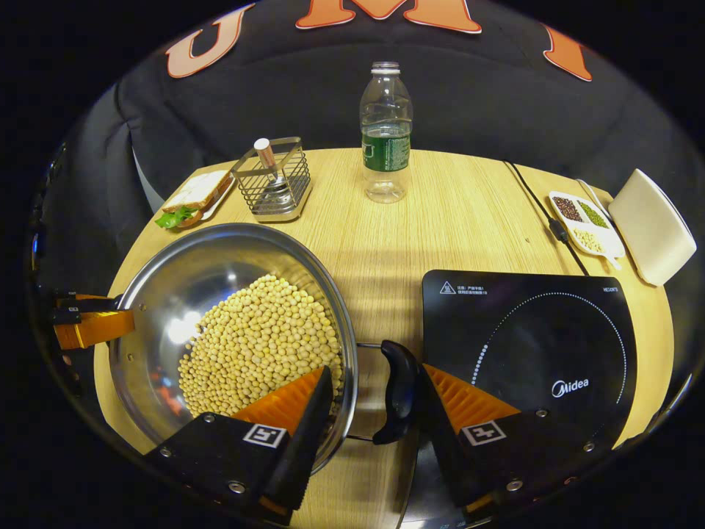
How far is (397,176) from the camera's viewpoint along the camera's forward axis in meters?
0.26

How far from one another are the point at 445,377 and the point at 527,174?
460mm

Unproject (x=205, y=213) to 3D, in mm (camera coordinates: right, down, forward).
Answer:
(-227, -90, 300)

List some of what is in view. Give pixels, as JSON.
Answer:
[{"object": "clear plastic bottle", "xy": [385, 132]}, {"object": "wire basket", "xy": [274, 180]}, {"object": "black glass induction cooktop", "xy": [532, 346]}]

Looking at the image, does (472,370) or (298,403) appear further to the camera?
(472,370)

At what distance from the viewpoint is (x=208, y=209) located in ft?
1.00

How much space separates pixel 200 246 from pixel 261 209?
110 mm

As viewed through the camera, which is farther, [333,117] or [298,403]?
[333,117]

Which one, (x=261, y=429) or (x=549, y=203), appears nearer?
(x=261, y=429)

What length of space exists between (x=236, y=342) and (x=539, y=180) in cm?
56.0

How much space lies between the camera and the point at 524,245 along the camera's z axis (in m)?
0.23

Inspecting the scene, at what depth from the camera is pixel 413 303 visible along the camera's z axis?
8.01 inches

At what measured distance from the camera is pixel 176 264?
0.608 feet

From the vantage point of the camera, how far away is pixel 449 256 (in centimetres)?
23.1

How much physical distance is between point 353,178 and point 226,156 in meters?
0.43

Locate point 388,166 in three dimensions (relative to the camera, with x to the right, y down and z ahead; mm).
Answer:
(39, -129, 245)

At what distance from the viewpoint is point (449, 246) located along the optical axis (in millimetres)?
239

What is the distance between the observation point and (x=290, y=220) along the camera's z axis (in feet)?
0.95
